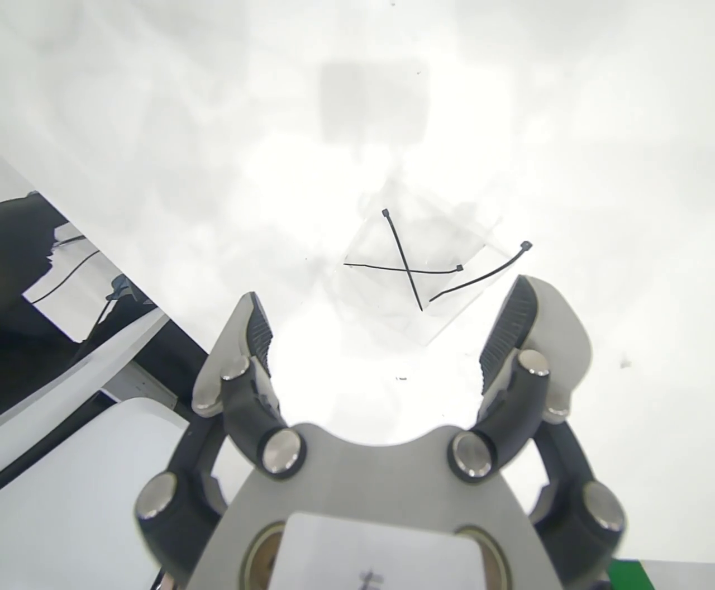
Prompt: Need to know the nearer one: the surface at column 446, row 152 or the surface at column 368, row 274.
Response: The surface at column 446, row 152

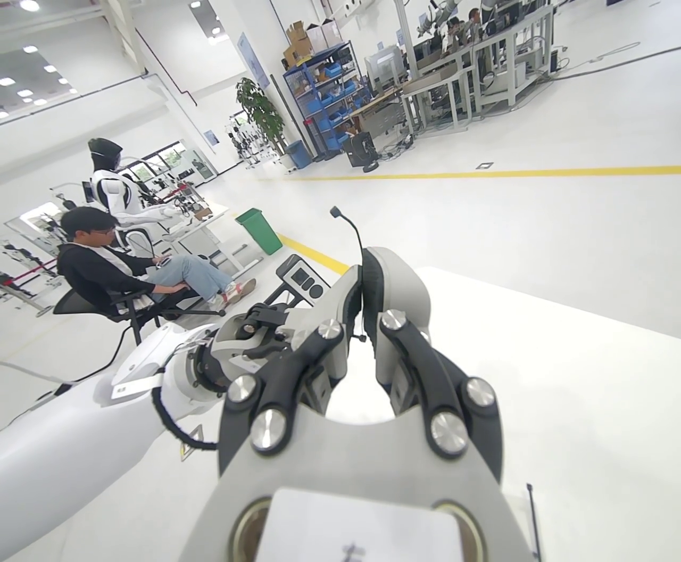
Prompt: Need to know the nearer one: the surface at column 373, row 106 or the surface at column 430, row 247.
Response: The surface at column 430, row 247

